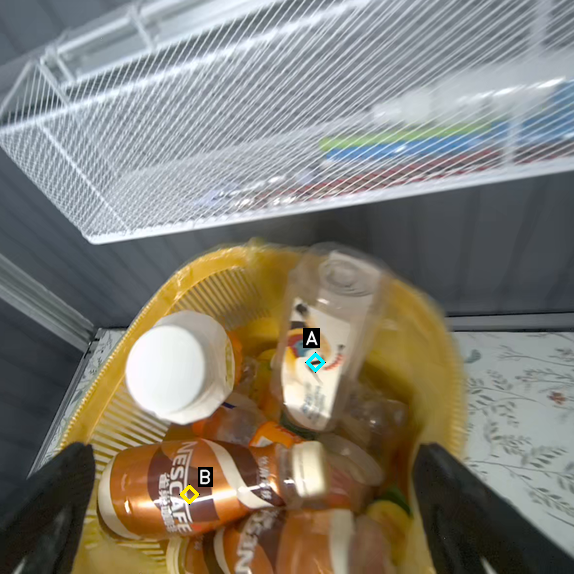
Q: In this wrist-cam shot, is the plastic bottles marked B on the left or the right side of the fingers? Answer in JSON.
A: {"estimate": "left"}
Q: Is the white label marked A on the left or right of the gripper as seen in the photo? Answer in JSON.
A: {"estimate": "right"}
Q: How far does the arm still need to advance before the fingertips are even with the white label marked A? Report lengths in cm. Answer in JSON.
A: {"estimate_cm": 11.2}
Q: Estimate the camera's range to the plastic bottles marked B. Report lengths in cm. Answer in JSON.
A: {"estimate_cm": 21.4}
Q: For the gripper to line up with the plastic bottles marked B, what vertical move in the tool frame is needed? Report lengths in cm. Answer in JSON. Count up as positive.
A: {"up_cm": -12.9}
